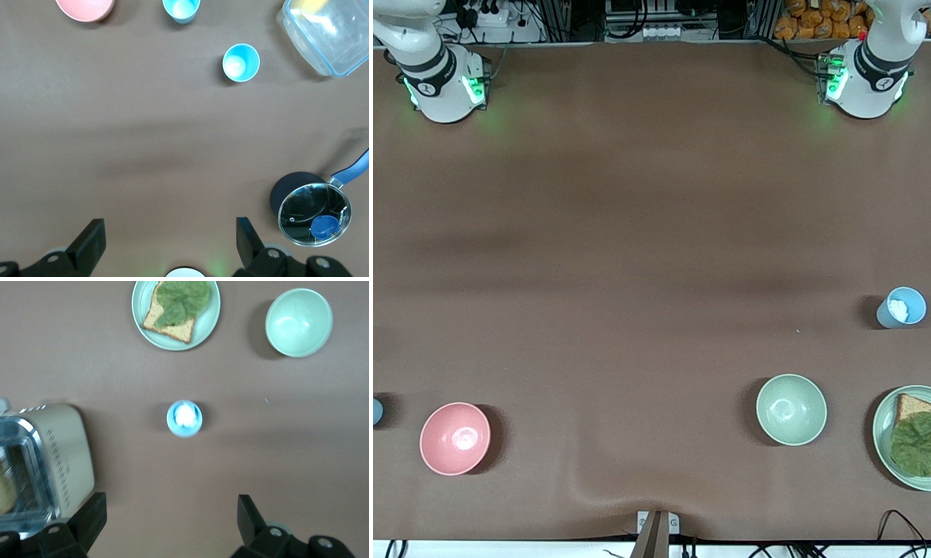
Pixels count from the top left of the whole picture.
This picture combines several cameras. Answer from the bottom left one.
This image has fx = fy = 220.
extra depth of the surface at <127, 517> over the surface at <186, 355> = 9.0 centimetres
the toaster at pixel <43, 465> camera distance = 41.8 centimetres
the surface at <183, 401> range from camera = 52.9 centimetres
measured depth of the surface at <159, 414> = 56.9 centimetres
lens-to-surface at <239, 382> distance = 54.7 centimetres
